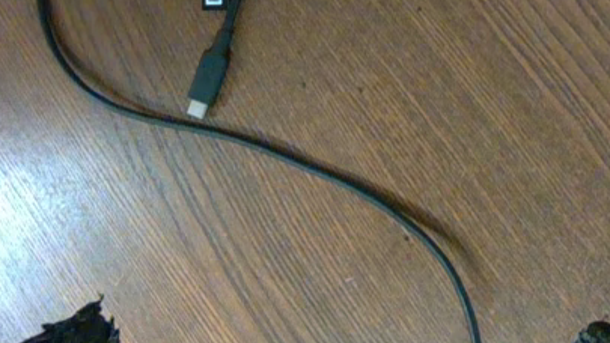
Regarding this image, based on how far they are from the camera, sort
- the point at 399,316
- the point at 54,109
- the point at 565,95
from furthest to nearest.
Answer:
the point at 54,109 → the point at 399,316 → the point at 565,95

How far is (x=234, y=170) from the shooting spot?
0.23 m

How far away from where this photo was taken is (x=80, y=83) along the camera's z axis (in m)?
0.25

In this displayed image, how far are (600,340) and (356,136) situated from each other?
0.460 feet

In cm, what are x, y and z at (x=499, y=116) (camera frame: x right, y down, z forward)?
(8.1, -2.3, 19.7)

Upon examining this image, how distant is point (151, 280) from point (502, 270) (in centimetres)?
16.3

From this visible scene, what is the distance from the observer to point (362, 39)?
0.696ft

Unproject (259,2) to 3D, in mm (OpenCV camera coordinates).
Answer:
(-20, -77, 224)

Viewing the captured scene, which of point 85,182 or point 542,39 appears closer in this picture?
point 542,39

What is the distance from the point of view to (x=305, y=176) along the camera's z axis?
0.22m

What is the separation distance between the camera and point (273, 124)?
224 mm

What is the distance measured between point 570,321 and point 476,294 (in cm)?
3.9

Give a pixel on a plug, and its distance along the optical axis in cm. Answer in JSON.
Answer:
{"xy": [211, 69], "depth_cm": 22.9}

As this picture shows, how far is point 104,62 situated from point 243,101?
74 mm

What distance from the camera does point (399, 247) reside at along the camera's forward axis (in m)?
0.21

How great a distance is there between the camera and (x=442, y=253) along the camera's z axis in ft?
0.67

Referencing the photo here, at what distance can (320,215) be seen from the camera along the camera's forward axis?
0.22 metres

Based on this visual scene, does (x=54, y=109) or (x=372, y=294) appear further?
(x=54, y=109)
